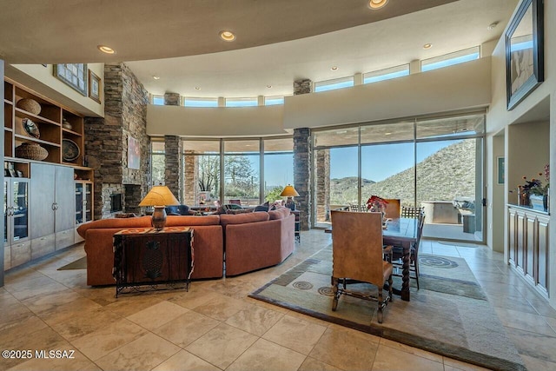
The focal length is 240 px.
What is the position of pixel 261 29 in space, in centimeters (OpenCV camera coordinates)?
(-17, -158, 243)

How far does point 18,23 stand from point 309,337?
4.06 m

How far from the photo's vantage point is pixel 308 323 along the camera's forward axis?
2346mm

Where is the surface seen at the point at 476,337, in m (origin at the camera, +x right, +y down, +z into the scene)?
(1.73, 1.32, 2.10)

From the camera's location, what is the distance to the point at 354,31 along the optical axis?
482 cm

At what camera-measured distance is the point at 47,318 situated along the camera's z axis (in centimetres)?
245

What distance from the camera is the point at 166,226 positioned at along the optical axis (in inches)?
136

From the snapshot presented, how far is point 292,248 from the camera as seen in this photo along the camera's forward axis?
468 centimetres

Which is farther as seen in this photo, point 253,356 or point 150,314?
point 150,314

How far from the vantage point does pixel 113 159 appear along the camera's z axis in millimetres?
6094

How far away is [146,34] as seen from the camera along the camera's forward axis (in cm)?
251

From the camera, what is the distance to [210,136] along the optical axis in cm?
816

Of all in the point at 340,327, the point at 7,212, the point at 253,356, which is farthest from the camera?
the point at 7,212

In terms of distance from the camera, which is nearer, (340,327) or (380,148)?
(340,327)

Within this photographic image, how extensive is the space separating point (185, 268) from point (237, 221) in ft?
3.08

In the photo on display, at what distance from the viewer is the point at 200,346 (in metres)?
2.02

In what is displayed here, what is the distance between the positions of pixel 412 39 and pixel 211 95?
19.6ft

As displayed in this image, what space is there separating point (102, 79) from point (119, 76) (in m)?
0.39

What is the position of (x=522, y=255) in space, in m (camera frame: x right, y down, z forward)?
(3.46, 1.00, 3.42)

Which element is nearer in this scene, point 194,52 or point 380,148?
point 194,52

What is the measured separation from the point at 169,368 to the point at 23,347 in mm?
1353

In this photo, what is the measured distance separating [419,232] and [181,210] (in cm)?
511

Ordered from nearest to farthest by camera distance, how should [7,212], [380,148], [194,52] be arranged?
[194,52]
[7,212]
[380,148]
